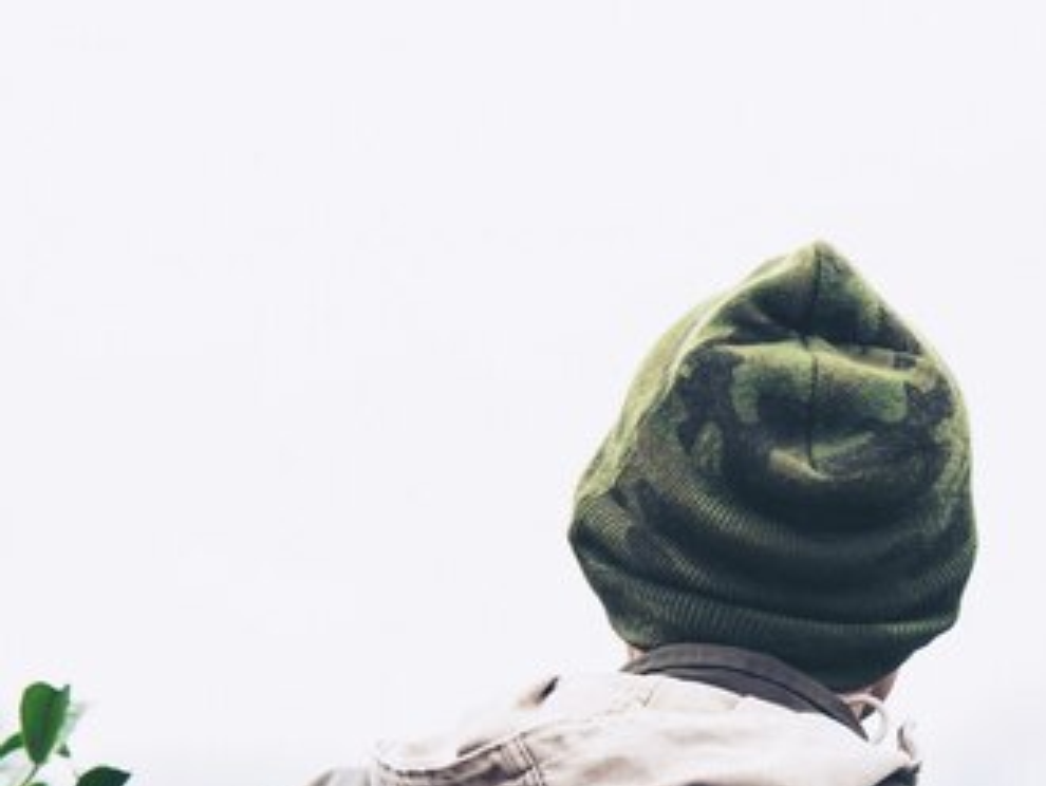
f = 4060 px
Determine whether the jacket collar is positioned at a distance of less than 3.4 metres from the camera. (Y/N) Y
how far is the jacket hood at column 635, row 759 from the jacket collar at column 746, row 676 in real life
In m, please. 0.23 metres
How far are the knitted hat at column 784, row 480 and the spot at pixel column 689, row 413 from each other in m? 0.07 metres
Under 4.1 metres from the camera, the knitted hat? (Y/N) Y
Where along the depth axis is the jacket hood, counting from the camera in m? 2.08 metres
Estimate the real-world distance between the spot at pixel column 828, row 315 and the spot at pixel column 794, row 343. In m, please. 0.04 metres
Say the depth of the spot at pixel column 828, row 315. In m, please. 2.37 metres
